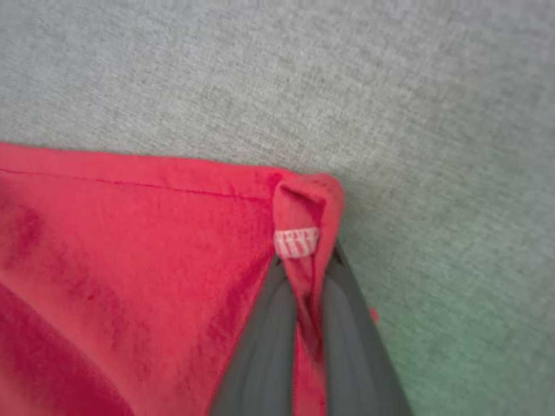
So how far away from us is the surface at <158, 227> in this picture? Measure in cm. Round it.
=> 11 cm
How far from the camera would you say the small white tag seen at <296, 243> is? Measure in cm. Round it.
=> 7 cm
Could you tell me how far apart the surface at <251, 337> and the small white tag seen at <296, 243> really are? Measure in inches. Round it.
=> 1 in
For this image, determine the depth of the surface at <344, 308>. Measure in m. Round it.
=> 0.07 m
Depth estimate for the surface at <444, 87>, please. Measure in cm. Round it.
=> 8 cm
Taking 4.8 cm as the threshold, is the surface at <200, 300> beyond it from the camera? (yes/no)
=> yes
